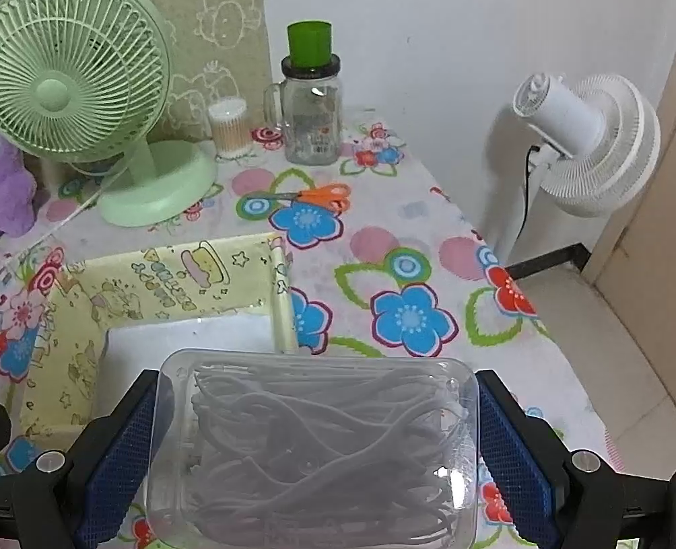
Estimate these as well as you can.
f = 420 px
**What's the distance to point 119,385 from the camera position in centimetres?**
32.0

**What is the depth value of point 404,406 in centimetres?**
10.6

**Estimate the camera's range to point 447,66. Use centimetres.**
65.3

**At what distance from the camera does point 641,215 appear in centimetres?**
103.5

